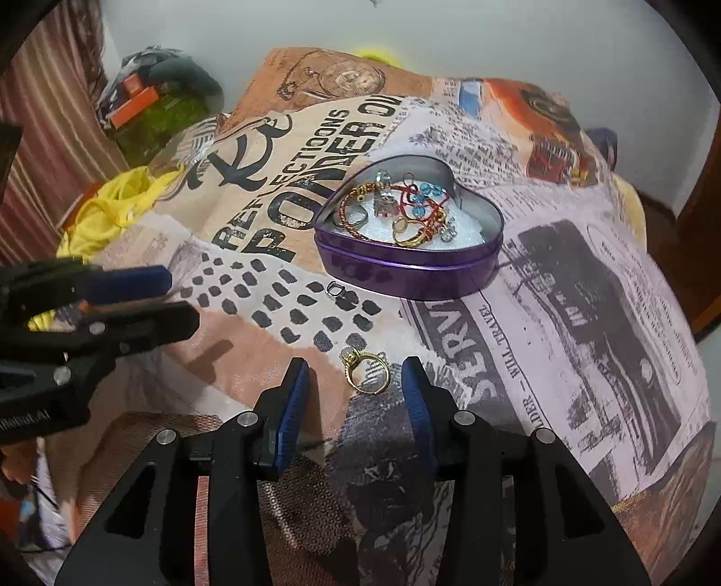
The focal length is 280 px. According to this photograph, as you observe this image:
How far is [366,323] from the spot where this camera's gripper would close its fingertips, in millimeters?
26

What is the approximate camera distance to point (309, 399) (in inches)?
4.63

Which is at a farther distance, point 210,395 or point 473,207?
point 473,207

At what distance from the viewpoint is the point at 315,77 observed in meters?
0.410

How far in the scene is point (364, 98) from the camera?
0.894 feet

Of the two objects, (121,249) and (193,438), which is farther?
(121,249)

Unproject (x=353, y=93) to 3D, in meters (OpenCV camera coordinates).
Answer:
(0.003, -0.376, 0.414)

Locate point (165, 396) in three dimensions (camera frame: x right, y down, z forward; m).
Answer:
(-0.091, 0.049, 0.109)

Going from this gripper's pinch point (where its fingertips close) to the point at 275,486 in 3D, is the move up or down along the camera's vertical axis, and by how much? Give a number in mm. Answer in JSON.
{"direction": "down", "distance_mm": 41}

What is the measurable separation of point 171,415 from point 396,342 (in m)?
0.116

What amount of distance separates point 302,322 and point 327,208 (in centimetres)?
6.6

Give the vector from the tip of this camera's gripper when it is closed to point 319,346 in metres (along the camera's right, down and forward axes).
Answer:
(-0.017, -0.013, 0.005)

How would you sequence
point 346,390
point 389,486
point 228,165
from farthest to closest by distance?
1. point 228,165
2. point 346,390
3. point 389,486

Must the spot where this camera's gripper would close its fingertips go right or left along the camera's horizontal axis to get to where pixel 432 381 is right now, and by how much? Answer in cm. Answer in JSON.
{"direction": "right", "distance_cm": 3.3}

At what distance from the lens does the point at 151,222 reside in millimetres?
175

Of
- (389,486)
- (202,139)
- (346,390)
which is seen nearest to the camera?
(389,486)

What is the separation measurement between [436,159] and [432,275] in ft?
0.306

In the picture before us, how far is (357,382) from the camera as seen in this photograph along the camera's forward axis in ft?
0.391

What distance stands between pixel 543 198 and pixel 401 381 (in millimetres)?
187

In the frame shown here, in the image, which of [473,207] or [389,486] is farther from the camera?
[473,207]

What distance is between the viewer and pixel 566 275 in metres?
0.130

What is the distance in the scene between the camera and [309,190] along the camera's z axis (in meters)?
0.196

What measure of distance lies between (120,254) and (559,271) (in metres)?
0.301

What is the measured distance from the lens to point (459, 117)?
25.4cm

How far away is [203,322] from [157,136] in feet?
5.113

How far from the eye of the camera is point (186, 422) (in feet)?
0.351

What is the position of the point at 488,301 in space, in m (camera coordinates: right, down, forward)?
(0.071, 0.002, 0.132)
